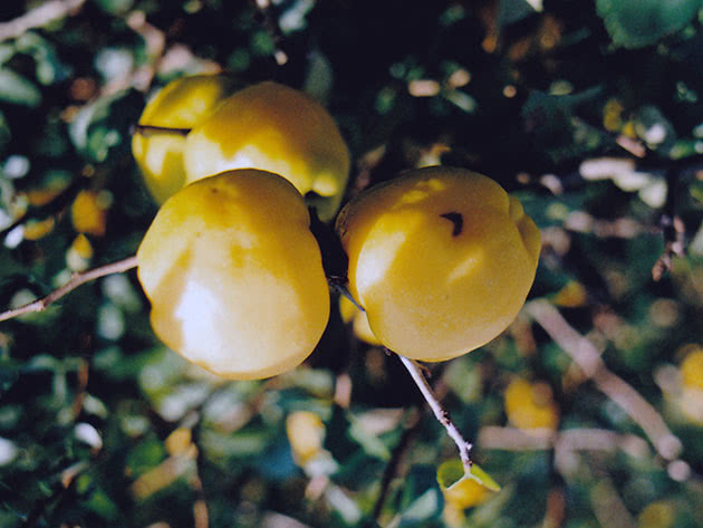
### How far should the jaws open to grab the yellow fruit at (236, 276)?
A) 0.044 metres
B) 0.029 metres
A) 0.044 metres

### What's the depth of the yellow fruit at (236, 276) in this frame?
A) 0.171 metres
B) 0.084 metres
A) 0.171 metres

